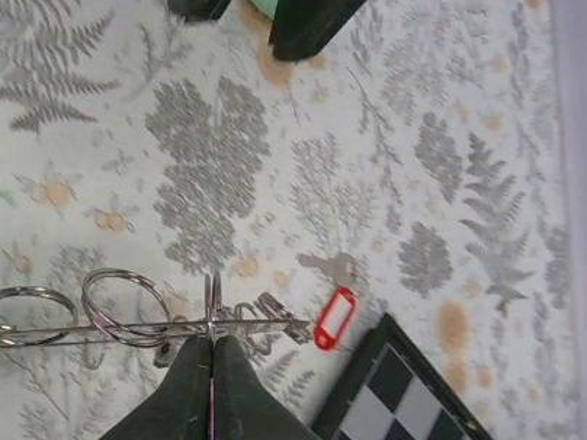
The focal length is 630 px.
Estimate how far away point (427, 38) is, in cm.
52.0
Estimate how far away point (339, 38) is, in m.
0.465
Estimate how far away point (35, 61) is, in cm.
34.0
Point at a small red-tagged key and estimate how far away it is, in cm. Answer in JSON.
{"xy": [339, 310], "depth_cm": 44.1}
